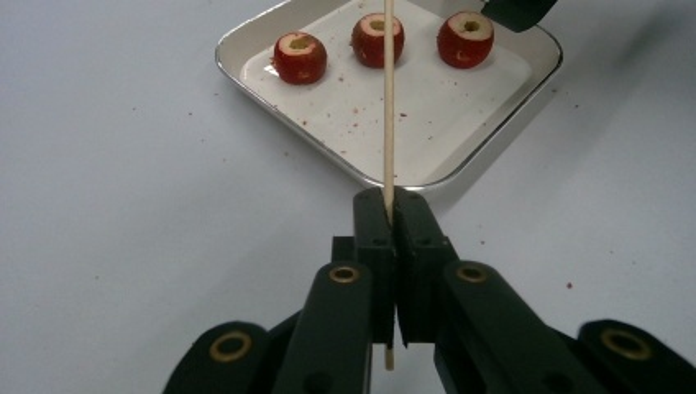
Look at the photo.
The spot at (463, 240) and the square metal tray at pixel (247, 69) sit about 6.0 in from each other.
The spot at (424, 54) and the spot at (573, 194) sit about 4.5 in from each other.
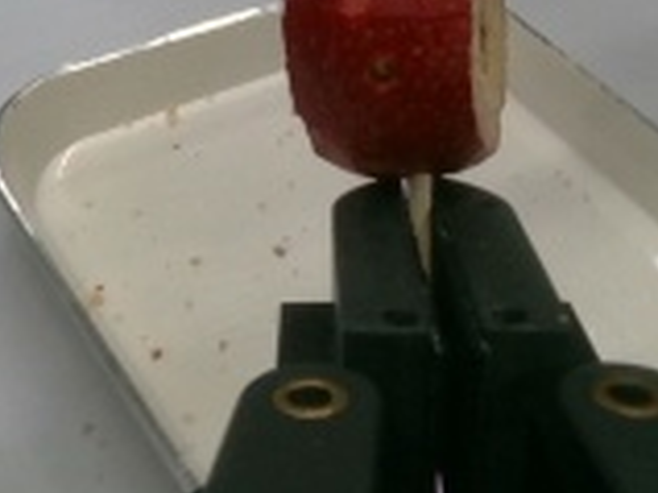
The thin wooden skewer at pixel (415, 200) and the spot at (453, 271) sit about 0.5 in from each other.
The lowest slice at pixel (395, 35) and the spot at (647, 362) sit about 5.5 in from each other.
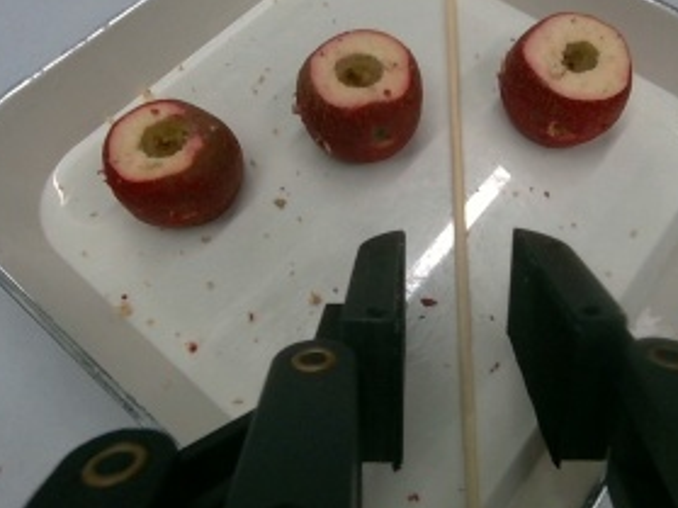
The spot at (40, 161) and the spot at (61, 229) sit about 0.7 in from each other.
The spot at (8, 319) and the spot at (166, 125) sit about 2.2 in from each other.
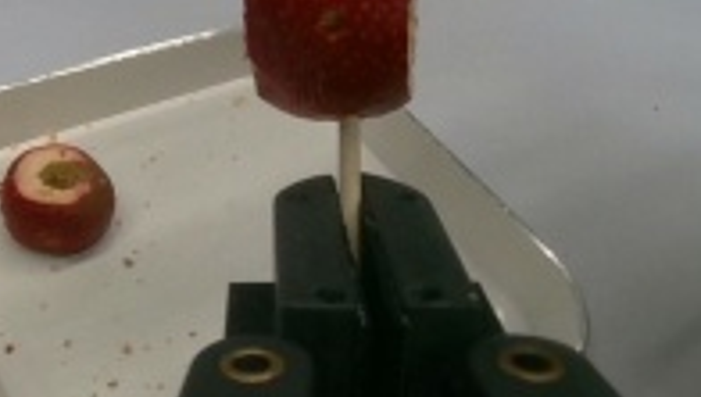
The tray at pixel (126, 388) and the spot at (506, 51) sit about 8.4 in from each other.
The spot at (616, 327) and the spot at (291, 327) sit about 7.3 in from each other.
